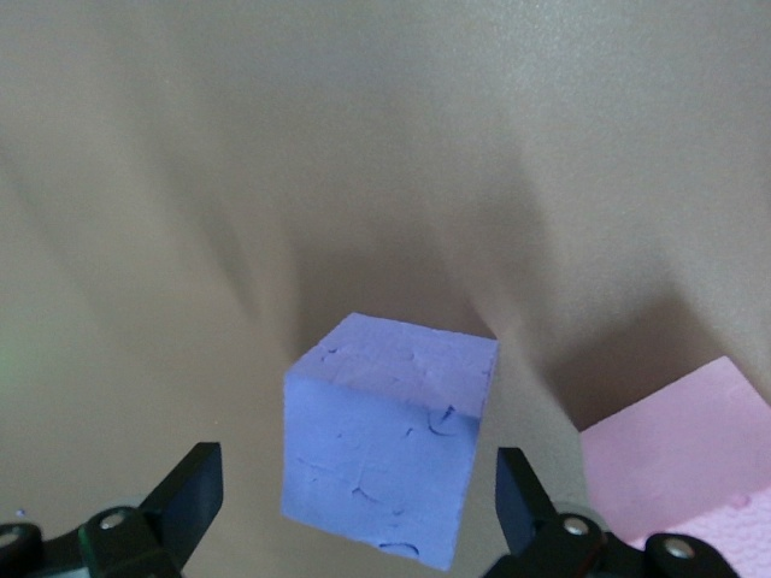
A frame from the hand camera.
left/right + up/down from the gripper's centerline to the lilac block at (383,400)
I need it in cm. right by 0.9 centimeters, then up by 3.2 centimeters
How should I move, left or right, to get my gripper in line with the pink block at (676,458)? right
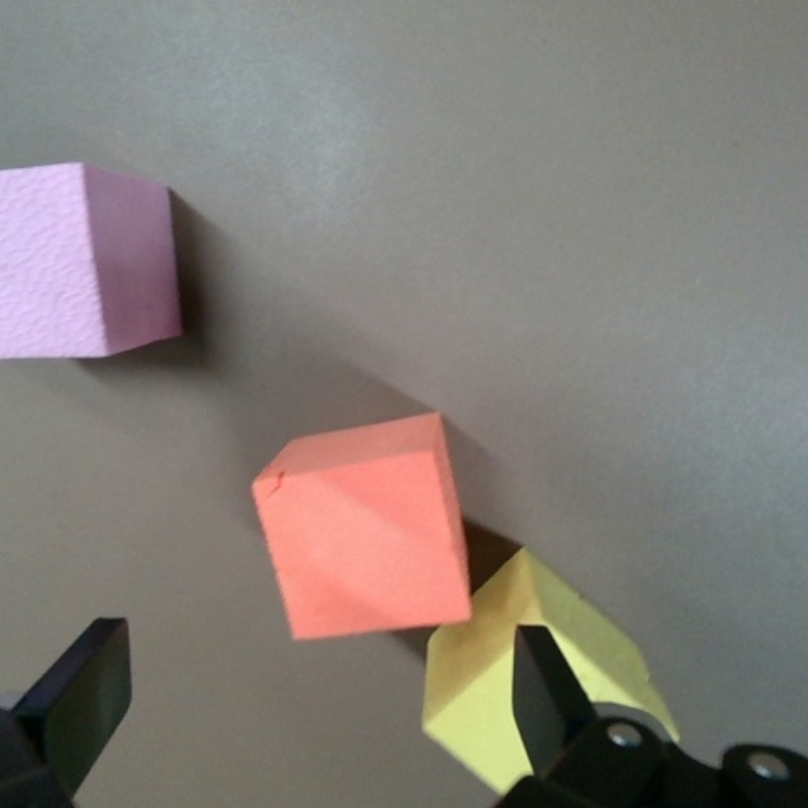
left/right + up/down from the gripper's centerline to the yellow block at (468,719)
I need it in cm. right by 4.6 centimeters, then down by 4.9 centimeters
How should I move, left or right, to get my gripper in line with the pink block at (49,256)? left
